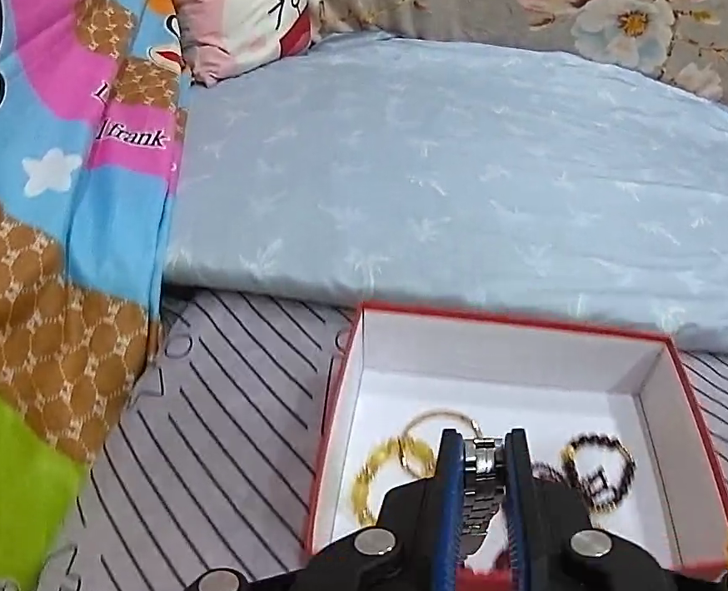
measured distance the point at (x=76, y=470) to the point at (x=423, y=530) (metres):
0.363
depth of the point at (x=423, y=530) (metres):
0.084
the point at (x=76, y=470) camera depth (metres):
0.340
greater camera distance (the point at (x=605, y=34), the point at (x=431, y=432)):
point at (x=605, y=34)
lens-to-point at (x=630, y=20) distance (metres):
0.865
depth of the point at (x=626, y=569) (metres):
0.060
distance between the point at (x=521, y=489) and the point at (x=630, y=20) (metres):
1.120
